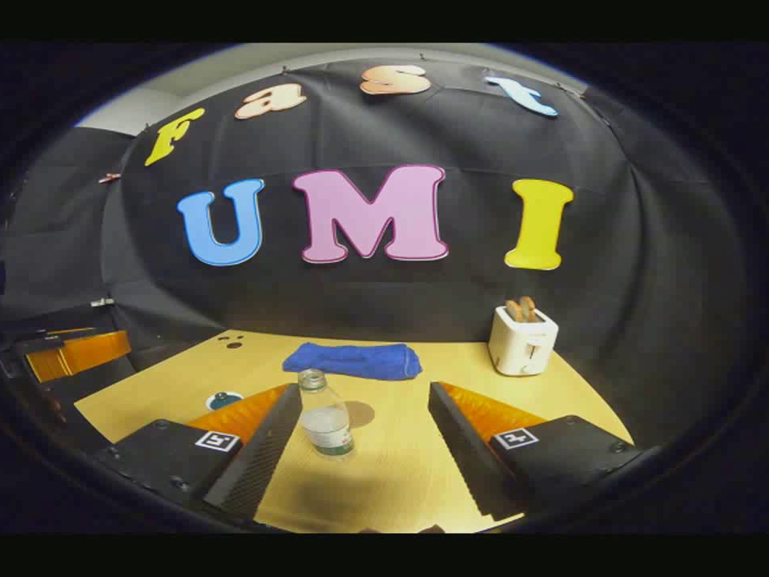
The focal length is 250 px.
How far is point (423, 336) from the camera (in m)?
0.734
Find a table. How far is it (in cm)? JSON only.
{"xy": [410, 473], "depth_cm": 27.9}
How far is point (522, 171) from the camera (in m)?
0.492
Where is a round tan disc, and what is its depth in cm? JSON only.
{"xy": [360, 413], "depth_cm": 44.2}
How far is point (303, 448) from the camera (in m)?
0.336
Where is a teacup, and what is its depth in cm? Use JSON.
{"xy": [223, 399], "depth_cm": 44.9}
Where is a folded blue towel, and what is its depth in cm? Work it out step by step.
Pixel: (352, 361)
Edges: (285, 360), (420, 362)
Size in the image = √((420 - 285)² + (362 - 360)²) = 135 px
Actual size ≈ 34.8 cm
Distance = focal length · actual size / size in the image = 250 · 34.8 / 135 = 64.4 cm
